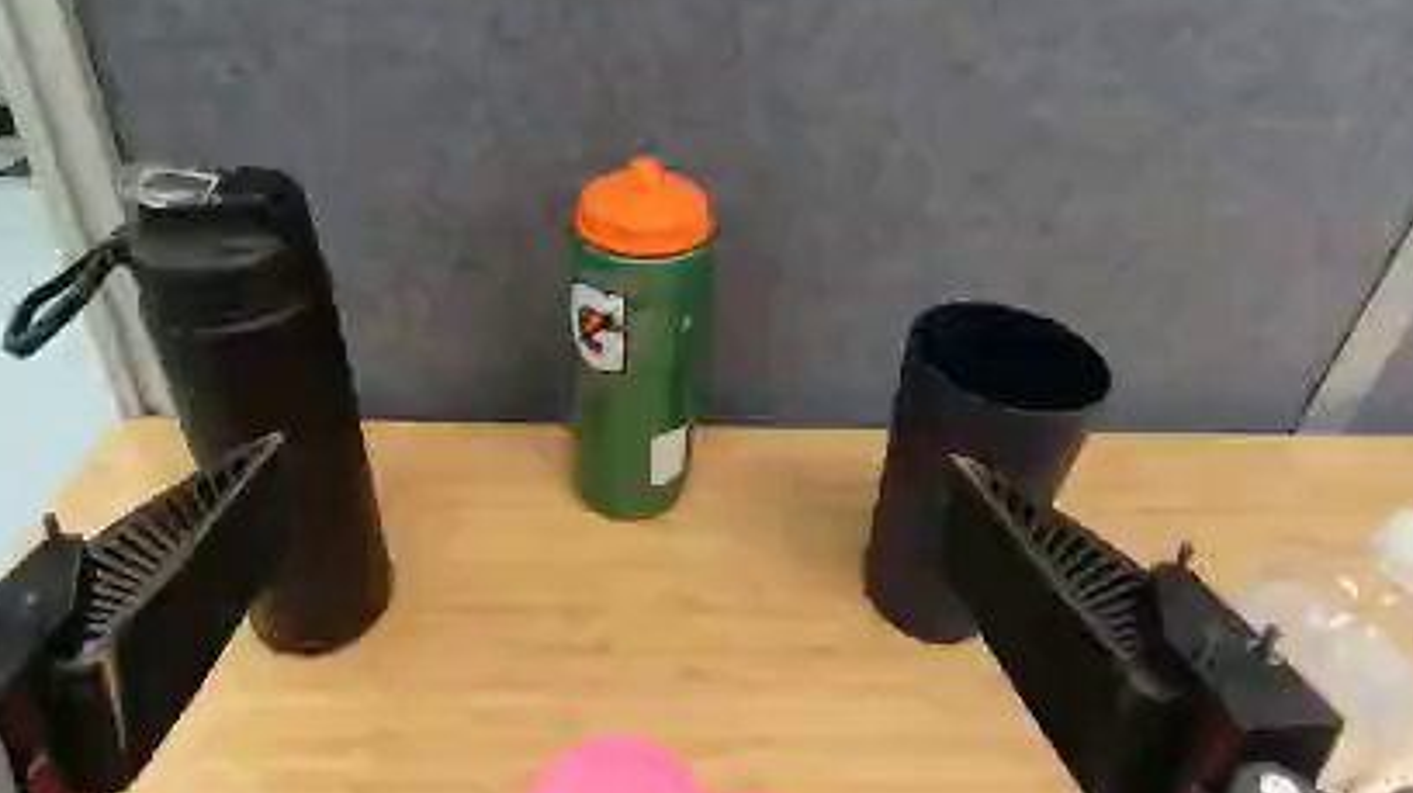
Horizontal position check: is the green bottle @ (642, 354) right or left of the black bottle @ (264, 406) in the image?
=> Right.
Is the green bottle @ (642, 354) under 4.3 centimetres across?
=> No.
